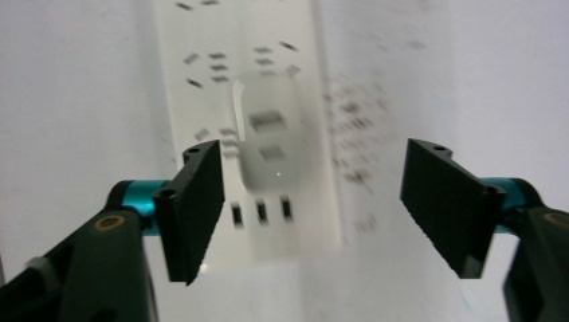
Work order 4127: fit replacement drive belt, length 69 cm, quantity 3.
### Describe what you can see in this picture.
Two black gripper fingers with teal parts reach in from the left and right sides. Between them is a pale, blurry panel with dark marks and a rounded, pale greenish shape in the middle. The background is a light, plain surface.

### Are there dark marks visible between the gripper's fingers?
Yes, there are several dark marks between the fingers.

### Please report the distance between the lens and the point at <269, 144>. No need to be exact.
16 centimetres

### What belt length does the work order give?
69 cm

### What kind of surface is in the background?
It is a plain, pale surface that looks white or light grey.

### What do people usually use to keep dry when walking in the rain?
An umbrella or a raincoat

